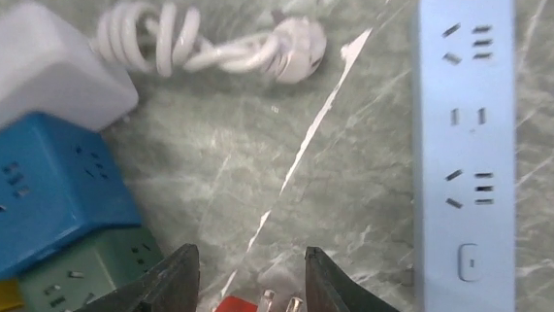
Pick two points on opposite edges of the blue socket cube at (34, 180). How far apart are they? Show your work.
True size ~ 6.0 cm
Endpoints: (11, 125), (62, 247)
Apparent size = sqrt((62 - 11)**2 + (247 - 125)**2) = 132 px
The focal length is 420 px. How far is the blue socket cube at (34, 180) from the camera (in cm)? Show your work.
Distance from the camera = focal length * true size / apparent size = 420 * 6.0 / 132 = 19.1 cm
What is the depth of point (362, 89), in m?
0.235
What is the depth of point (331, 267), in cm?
12.0
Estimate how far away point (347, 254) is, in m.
0.239
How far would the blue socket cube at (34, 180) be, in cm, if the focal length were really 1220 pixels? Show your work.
Distance from the camera = focal length * true size / apparent size = 1220 * 6.0 / 132 = 55.5 cm
